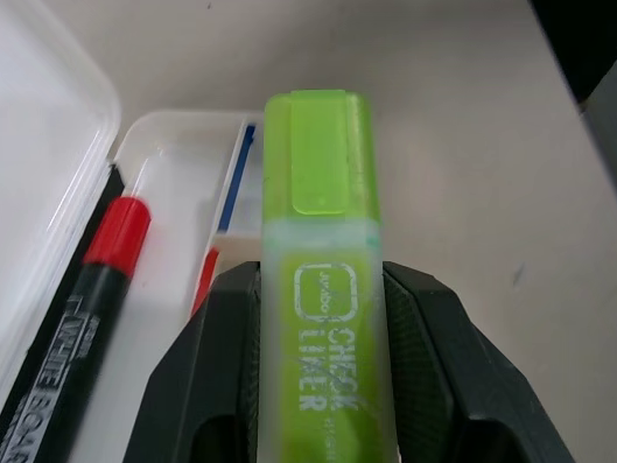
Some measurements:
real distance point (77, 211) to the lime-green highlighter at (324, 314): 110 mm
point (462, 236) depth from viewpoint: 171 mm
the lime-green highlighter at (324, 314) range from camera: 81 mm
